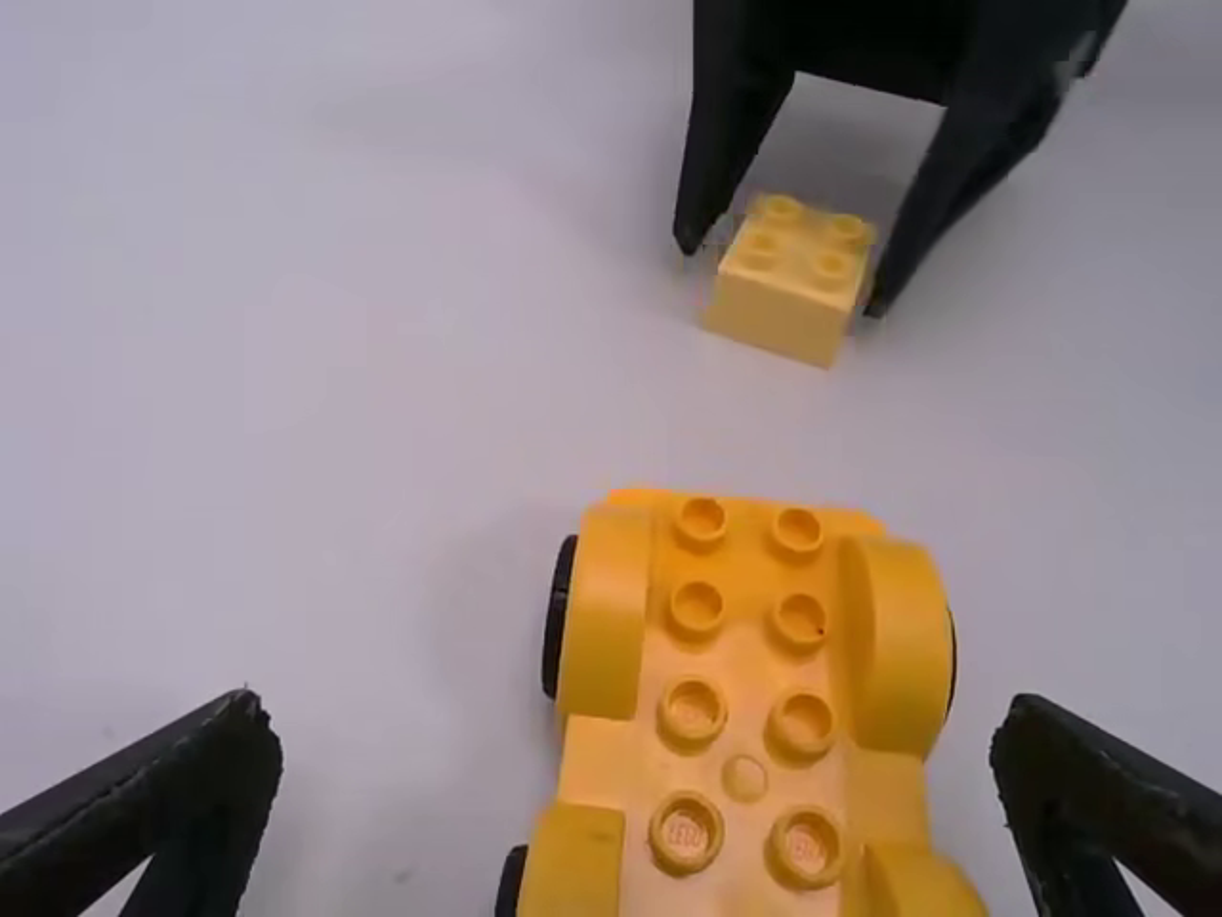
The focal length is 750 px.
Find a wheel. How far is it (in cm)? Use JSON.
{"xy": [558, 600], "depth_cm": 11.2}
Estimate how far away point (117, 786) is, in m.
0.068
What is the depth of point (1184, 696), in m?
0.137
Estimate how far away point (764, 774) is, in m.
0.101
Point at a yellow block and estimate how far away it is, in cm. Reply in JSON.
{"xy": [791, 276], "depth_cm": 17.0}
